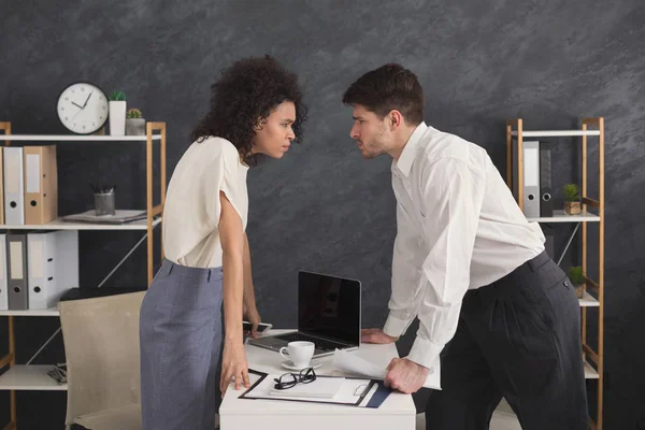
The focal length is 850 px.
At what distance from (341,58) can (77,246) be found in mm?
1507

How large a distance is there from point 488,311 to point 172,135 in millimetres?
1947

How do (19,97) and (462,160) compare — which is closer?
(462,160)

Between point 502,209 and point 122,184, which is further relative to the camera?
point 122,184

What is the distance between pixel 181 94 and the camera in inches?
155

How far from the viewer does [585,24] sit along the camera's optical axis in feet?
12.9

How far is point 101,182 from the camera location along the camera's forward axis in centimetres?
398

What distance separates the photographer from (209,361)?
95.4 inches

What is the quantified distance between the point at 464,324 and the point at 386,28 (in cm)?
168

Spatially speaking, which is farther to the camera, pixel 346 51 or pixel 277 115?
pixel 346 51

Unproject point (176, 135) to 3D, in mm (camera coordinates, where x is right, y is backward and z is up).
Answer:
(-680, -3959, 369)

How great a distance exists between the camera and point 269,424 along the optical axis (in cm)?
205

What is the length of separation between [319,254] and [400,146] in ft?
4.95

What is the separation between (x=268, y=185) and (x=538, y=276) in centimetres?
173

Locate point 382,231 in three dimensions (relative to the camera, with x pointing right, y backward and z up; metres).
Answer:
(0.28, -4.02, -0.08)

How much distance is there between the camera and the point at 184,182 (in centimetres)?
229

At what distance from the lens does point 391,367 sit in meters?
2.26

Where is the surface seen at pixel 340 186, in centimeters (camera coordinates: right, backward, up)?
(8, -398, 13)

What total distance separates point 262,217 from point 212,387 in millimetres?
1579

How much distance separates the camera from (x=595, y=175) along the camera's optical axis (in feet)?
13.1

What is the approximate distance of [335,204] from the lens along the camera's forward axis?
399 cm
